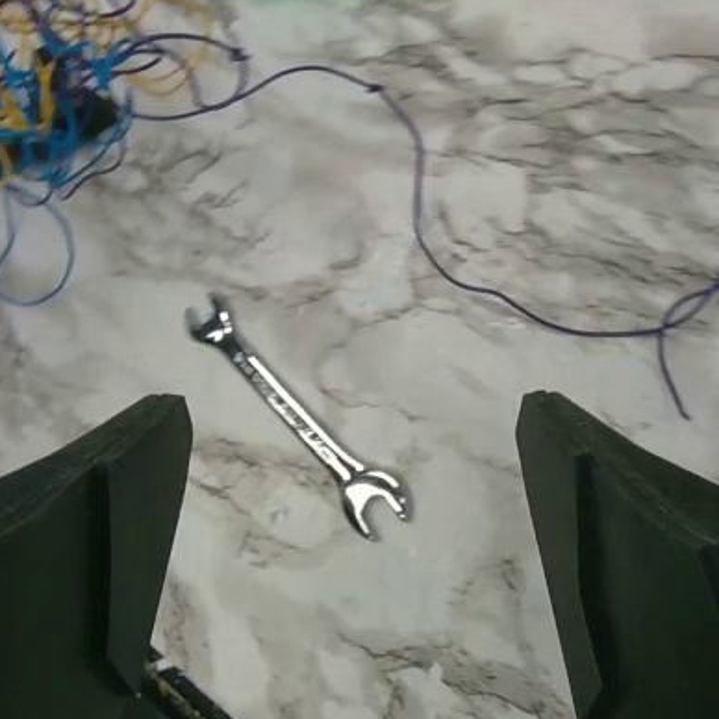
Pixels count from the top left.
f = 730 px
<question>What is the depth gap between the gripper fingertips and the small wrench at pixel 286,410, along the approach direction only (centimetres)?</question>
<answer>10 cm.</answer>
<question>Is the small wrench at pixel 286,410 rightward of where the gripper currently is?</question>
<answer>No.</answer>
